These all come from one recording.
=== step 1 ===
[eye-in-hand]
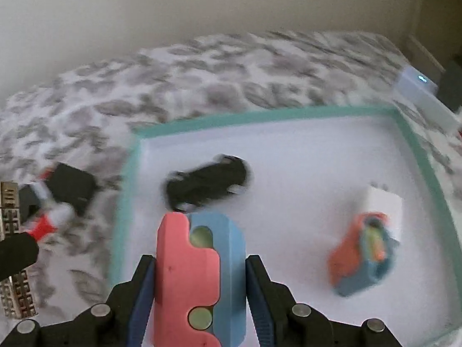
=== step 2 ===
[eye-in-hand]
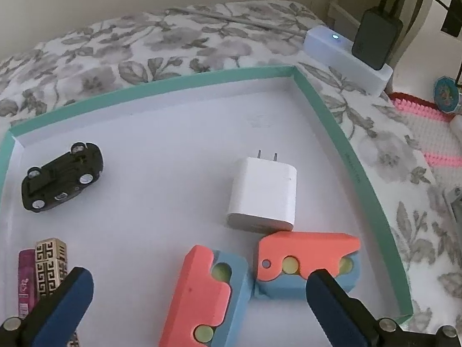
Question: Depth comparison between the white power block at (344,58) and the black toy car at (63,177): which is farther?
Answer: the white power block

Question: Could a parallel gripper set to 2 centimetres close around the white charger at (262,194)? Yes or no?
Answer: no

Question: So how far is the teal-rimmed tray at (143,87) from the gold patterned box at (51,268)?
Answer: 16.2 centimetres

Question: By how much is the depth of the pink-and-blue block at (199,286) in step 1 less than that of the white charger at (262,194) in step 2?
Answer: 4.9 centimetres

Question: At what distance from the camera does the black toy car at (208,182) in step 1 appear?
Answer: 21.1 centimetres

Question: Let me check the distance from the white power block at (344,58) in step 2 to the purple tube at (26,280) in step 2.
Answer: 37.6 centimetres

